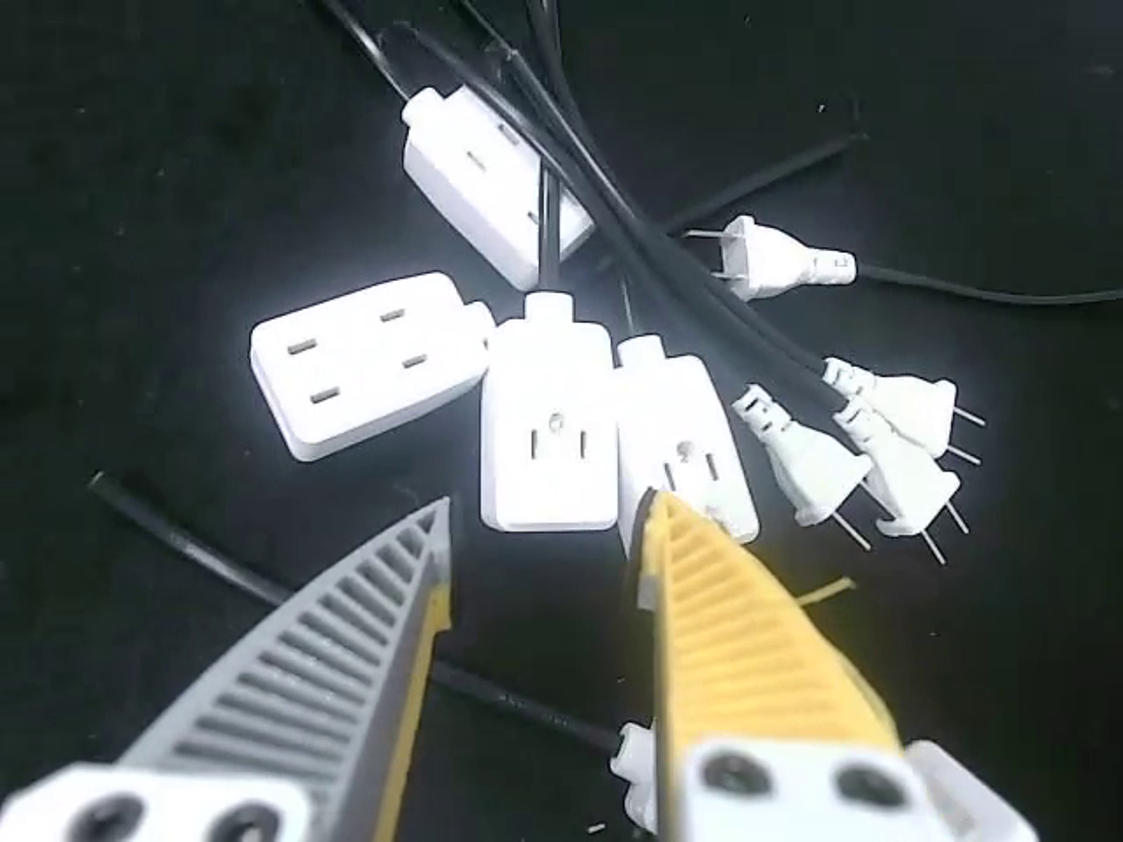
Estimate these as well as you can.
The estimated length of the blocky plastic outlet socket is 5.5 centimeters.
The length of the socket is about 5.6 centimeters.
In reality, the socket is 3.0 centimeters wide.
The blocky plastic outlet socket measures 3.1 centimeters across.
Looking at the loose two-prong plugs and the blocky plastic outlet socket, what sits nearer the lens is the blocky plastic outlet socket.
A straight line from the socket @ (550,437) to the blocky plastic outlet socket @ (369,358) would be 4.4 centimeters long.
